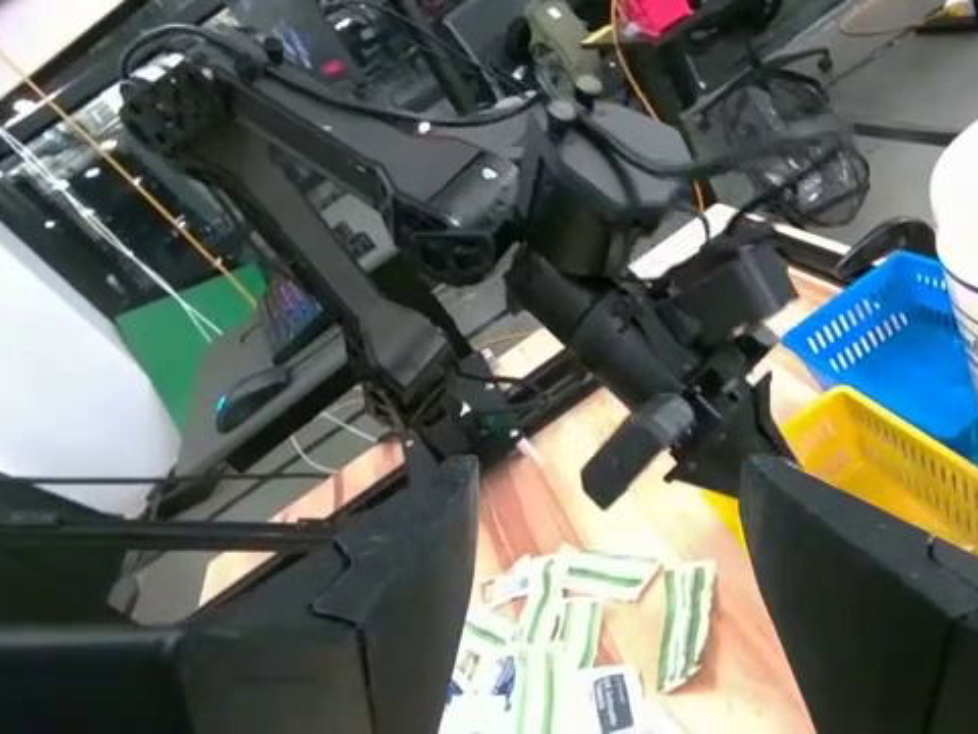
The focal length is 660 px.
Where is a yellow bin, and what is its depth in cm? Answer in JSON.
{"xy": [862, 449], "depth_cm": 41.8}
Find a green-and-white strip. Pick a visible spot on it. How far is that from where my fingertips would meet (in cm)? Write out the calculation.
Where the fingertips would meet: pixel (620, 479), depth ≈ 10.9 cm
Green-and-white strip: pixel (691, 578), depth ≈ 42.8 cm
Ahead = object depth − fingertip depth = 42.8 − 10.9 = 31.9 cm
Right of the fingertips ≈ 7.7 cm
Down from the fingertips ≈ 11.9 cm
Distance = √(ahead² + right² + down²) = √(31.9² + 7.7² + 11.9²) = 34.9 cm
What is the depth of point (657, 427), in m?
0.28
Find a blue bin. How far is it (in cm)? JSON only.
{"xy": [881, 345], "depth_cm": 49.1}
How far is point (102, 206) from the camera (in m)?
3.01
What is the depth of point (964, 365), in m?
0.44
